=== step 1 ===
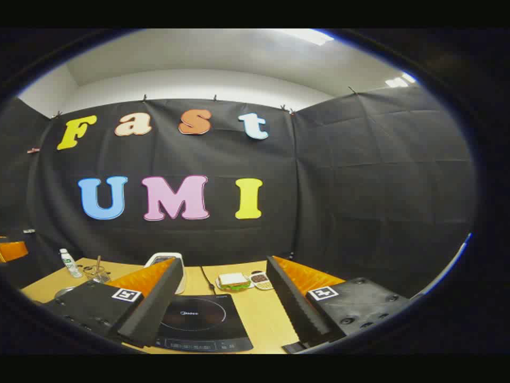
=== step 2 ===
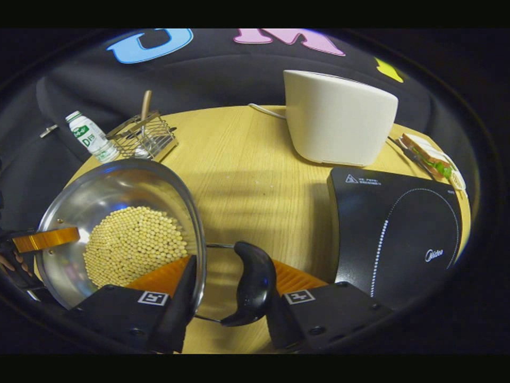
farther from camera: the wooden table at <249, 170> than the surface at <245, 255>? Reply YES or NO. YES
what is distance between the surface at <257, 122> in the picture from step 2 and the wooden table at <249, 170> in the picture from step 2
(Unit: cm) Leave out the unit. 18.2
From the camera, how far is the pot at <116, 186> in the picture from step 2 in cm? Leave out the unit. 15.9
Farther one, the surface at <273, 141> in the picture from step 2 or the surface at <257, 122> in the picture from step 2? surface at <257, 122> in the picture from step 2
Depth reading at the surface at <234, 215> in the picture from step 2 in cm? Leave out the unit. 19.4
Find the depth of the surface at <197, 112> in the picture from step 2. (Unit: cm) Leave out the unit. 44.1
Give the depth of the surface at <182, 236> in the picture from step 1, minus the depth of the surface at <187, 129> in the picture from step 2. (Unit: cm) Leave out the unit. 33.8
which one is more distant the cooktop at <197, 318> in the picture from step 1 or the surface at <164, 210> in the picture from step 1 surface at <164, 210> in the picture from step 1
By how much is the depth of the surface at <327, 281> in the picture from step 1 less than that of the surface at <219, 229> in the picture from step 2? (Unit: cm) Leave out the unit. 9.7
